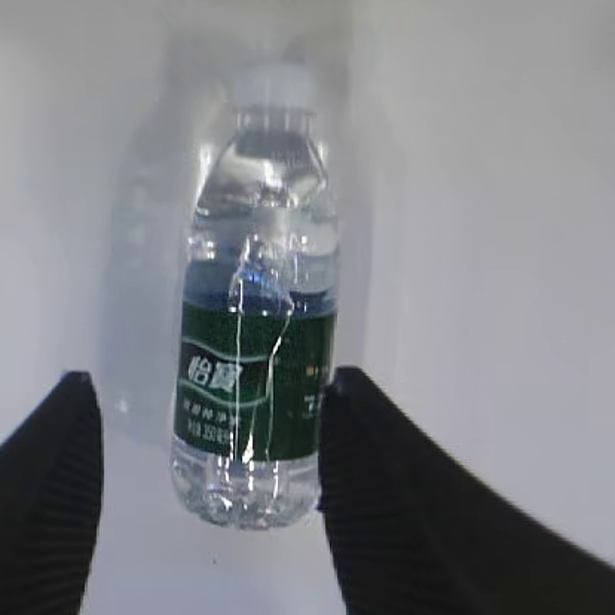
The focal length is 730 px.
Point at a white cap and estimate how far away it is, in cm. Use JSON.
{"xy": [277, 83], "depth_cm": 26.7}
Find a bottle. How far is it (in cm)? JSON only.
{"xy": [260, 284], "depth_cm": 26.1}
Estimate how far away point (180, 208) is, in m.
0.317
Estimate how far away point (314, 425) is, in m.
0.272
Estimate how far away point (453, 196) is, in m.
0.309
